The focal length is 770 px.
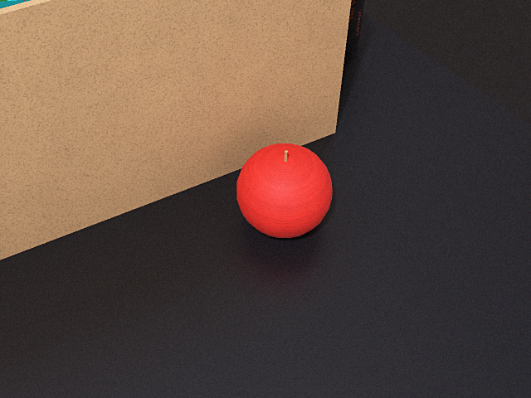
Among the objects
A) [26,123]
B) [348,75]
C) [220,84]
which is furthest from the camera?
[348,75]

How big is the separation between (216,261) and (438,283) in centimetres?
17.8

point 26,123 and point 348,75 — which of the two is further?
point 348,75

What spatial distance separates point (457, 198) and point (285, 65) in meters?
0.191

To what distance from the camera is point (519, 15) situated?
191.8 cm

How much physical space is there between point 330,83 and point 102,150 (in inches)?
8.08

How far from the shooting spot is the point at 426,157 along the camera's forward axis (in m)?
0.694

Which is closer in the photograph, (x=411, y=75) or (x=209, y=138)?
(x=209, y=138)

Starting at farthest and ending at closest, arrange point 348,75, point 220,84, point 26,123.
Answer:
point 348,75 → point 220,84 → point 26,123

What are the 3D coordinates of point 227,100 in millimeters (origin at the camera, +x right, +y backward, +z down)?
(-30, -613, -79)

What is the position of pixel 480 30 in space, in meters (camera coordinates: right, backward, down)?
(0.527, -1.877, -0.414)

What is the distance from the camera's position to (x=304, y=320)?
0.584 metres

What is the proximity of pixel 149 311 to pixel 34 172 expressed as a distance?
0.135 metres

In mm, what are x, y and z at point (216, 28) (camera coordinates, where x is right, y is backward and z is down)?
(-35, -554, -123)

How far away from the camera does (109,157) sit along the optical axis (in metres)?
0.594

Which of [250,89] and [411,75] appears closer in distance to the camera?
[250,89]

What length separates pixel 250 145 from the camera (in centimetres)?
66.6

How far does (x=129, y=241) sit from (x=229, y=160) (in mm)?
112

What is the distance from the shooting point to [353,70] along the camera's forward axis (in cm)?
77.0

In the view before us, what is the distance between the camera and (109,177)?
60.9cm

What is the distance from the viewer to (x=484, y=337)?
0.576m

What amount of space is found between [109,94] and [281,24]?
0.141 meters

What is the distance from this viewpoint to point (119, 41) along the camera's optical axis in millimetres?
521
